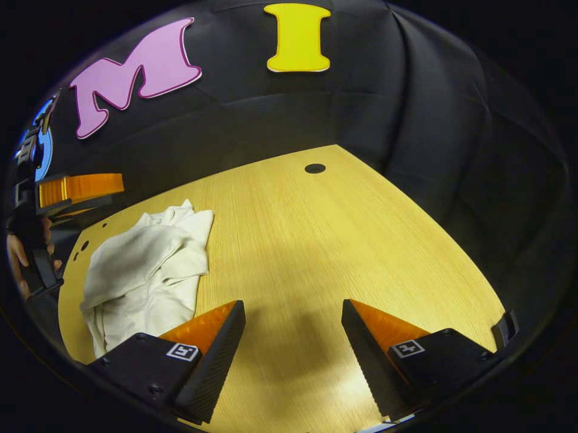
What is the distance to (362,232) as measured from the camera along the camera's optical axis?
0.310 m

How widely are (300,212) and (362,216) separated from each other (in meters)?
0.120

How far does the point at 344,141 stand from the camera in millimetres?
594

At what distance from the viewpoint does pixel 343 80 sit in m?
0.408

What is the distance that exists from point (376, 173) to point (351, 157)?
0.383 feet

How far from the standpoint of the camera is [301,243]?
31.3 cm

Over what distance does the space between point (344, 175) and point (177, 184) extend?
0.495 meters

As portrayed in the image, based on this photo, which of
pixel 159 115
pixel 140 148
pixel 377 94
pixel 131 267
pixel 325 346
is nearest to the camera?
pixel 325 346

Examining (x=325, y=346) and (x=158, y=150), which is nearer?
(x=325, y=346)

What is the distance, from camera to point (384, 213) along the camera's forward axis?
13.11 inches

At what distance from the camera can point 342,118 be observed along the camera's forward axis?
520 mm

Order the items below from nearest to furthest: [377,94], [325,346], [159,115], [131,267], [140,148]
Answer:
[325,346]
[131,267]
[159,115]
[140,148]
[377,94]

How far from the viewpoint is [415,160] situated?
1.649 ft

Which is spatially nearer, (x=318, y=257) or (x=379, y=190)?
(x=318, y=257)

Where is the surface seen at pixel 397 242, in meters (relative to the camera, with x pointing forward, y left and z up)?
(0.279, -0.178, -0.048)

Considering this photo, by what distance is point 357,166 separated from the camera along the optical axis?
18.95 inches

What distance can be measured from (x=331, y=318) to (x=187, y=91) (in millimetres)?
569

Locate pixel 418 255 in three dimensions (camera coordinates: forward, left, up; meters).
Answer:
(0.252, -0.205, -0.068)

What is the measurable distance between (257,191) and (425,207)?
0.570m

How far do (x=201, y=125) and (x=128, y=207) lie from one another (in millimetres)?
428

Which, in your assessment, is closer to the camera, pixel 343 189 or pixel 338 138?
pixel 343 189

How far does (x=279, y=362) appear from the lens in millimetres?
168

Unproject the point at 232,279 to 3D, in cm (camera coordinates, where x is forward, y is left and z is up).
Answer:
(27.5, 8.8, -11.1)
